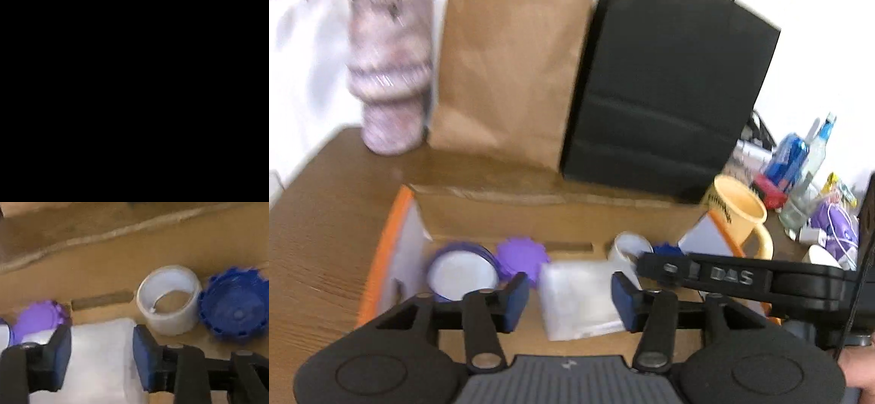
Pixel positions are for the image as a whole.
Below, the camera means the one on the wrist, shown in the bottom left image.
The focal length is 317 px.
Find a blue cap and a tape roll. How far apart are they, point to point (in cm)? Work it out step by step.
Blue cap: pixel (237, 310), depth ≈ 19.7 cm
Tape roll: pixel (169, 299), depth ≈ 23.6 cm
Difference across the image ≈ 4.0 cm
Depth difference = 23.6 - 19.7 = 3.9 cm
Distance = sqrt(difference across the image^2 + depth difference^2) = sqrt(4.0^2 + 3.9^2) = 5.6 cm
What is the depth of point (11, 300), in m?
0.290
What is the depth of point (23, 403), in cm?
6.4
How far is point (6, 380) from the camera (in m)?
0.073
